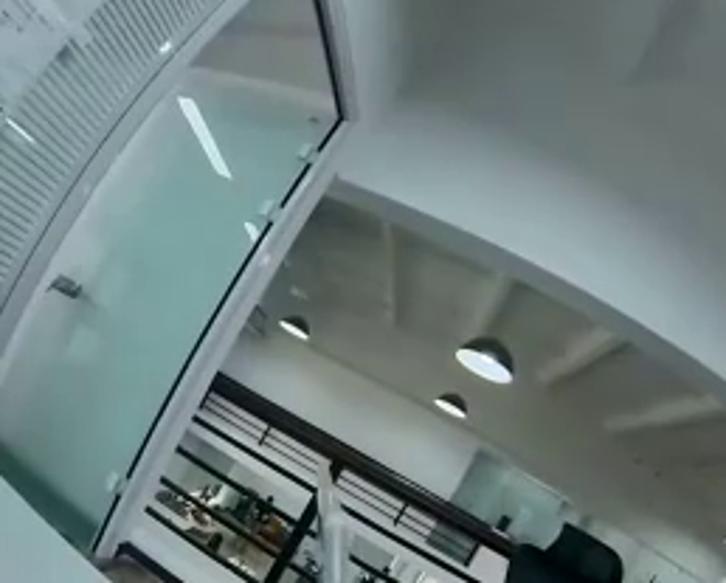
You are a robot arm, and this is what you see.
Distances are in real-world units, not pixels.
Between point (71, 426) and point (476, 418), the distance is 4.86 m.
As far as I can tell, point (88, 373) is 1.74 m from the camera.
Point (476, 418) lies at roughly 5.40 m from the camera.
